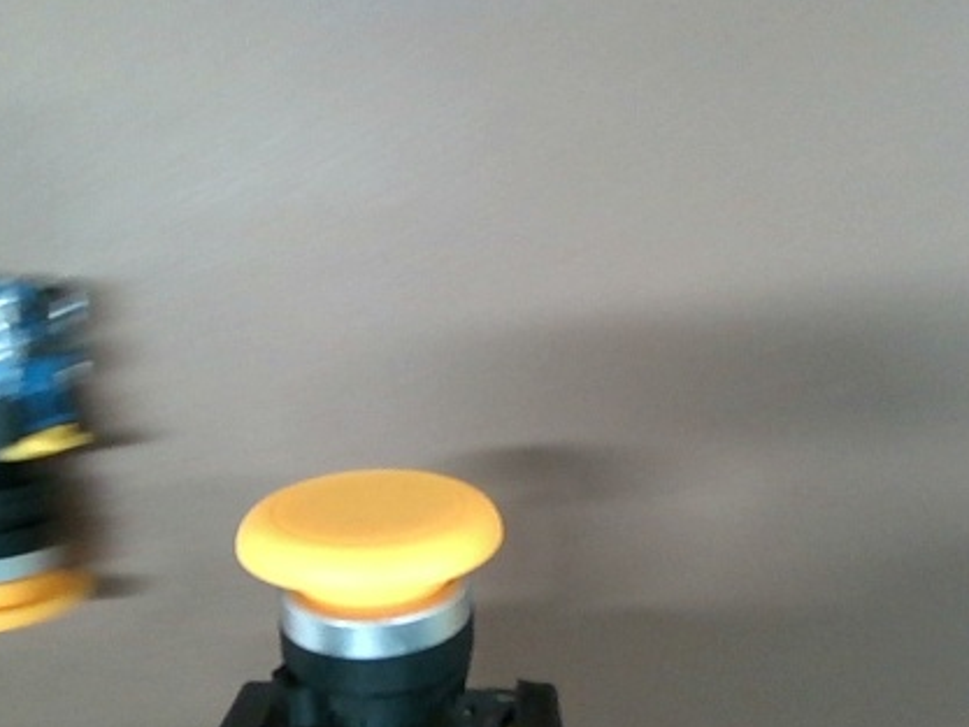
From this vantage point, how far off is the yellow button located at (365, 542)? Reply in plain English.
Answer: It's 0.122 meters away.
Not the length, the width: how wide is the yellow button located at (365, 542)? Reply in plain English.
Answer: Maybe 0.037 meters.
